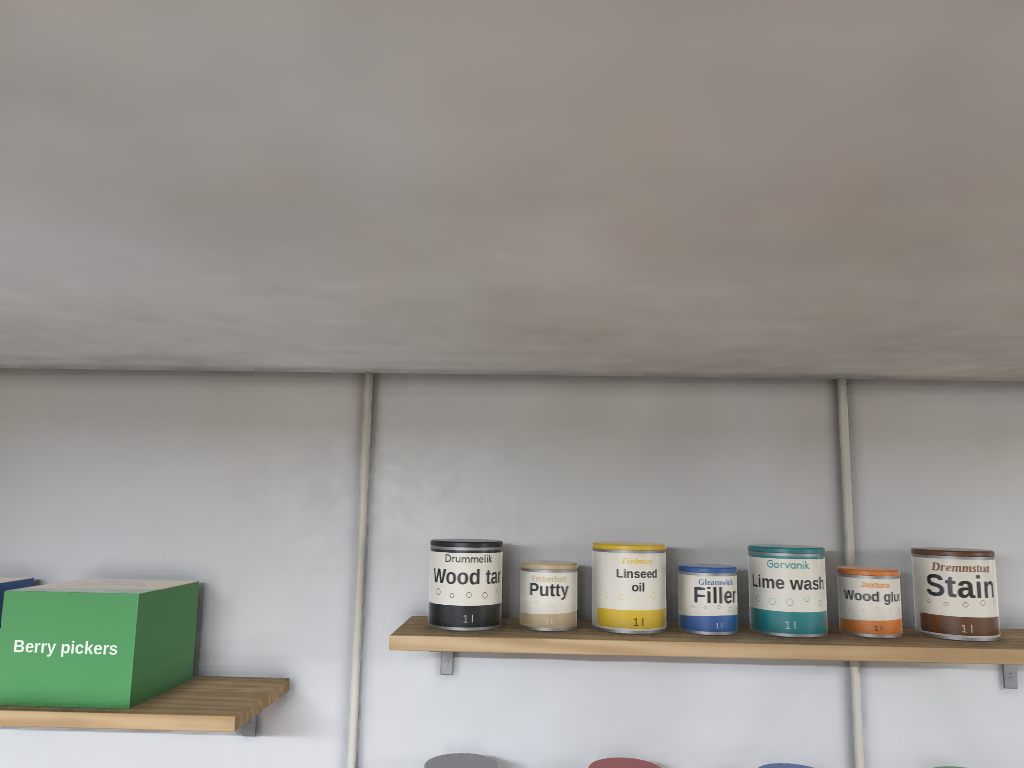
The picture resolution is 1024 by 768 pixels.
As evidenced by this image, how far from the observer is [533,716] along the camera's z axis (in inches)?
49.38

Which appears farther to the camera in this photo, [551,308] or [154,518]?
[154,518]

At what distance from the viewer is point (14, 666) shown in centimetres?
107.6

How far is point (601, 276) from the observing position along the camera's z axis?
29.89 inches

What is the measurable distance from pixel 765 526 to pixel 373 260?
0.852 metres

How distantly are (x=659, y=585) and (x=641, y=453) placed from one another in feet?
0.788

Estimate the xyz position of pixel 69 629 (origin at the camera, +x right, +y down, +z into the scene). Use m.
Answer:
(-0.601, 0.333, 1.080)

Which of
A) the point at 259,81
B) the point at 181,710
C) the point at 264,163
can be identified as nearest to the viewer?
the point at 259,81

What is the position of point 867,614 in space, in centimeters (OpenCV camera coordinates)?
(50.7, 32.9, 113.5)

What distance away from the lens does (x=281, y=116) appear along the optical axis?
0.455 metres

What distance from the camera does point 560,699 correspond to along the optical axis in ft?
4.124

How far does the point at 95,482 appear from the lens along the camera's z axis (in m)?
1.329

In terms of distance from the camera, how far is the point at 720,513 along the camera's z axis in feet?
4.245

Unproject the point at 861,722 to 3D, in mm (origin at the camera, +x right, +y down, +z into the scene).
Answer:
(539, 522, 1227)

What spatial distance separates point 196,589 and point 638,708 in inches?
28.44

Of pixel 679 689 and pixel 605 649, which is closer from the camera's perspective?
pixel 605 649

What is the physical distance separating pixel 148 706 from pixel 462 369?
2.147 feet

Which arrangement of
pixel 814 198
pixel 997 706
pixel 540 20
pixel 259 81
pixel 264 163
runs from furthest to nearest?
pixel 997 706 → pixel 814 198 → pixel 264 163 → pixel 259 81 → pixel 540 20

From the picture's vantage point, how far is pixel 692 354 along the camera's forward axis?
3.722ft

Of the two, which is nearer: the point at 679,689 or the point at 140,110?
the point at 140,110

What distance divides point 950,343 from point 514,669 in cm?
79.4

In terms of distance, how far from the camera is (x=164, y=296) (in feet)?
2.830

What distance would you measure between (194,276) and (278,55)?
1.448 ft
